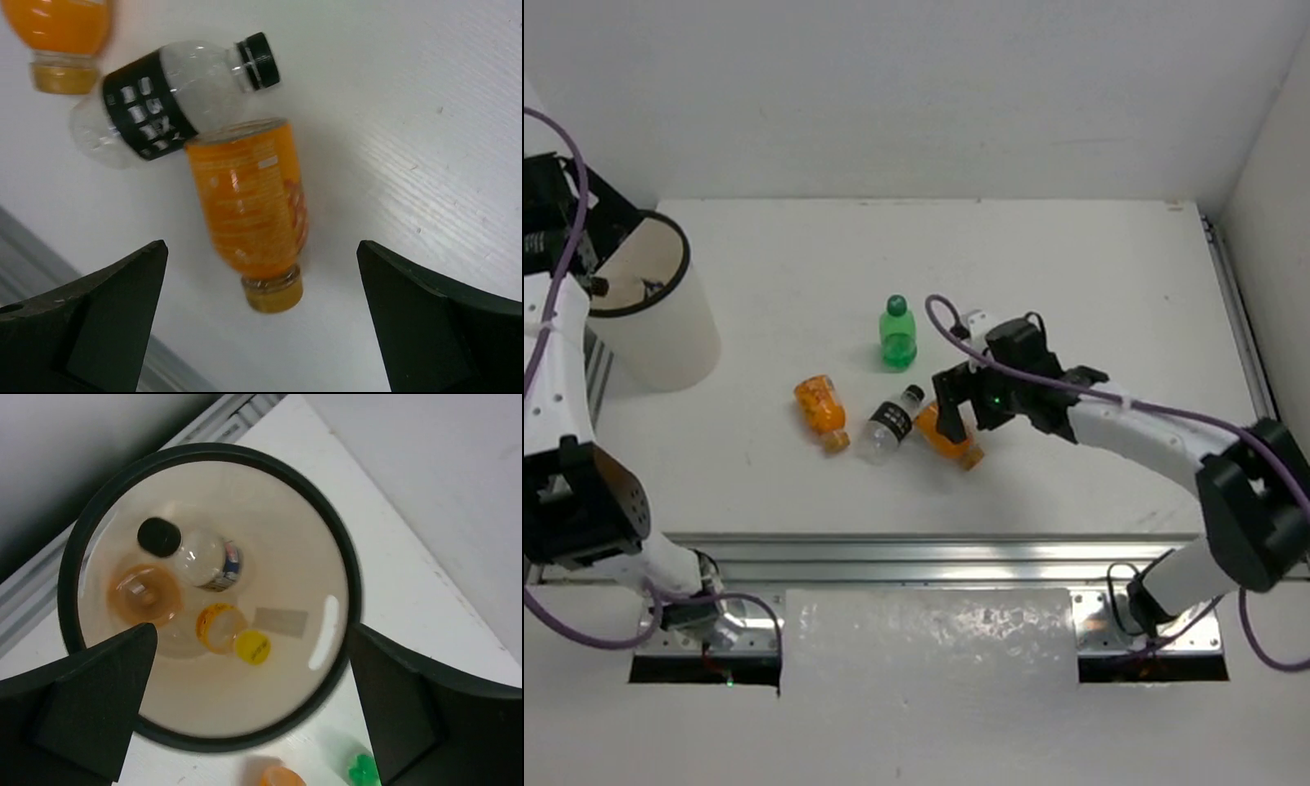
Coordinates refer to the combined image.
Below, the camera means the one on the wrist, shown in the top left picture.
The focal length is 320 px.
Q1. In this image, how far are the gripper's fingertips from the orange bottle seen at (249, 208)? Tell me briefly.
A1. The separation between the fingertips and the orange bottle seen at (249, 208) measures 2.7 centimetres.

